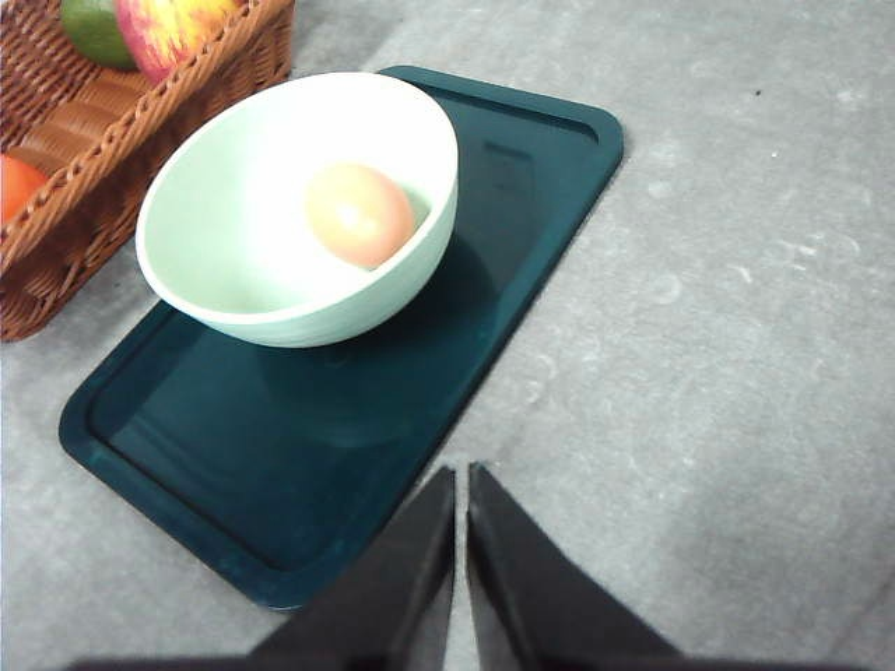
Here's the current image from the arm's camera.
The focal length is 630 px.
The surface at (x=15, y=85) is 0.030 metres above the table.
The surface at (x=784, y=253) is 0.000 metres above the table.
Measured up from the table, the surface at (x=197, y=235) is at 0.047 metres.
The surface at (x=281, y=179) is 0.034 metres above the table.
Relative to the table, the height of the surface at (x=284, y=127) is 0.050 metres.
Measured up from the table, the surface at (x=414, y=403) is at 0.000 metres.
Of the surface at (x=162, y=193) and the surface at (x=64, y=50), the surface at (x=162, y=193) is higher.
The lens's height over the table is 0.228 metres.
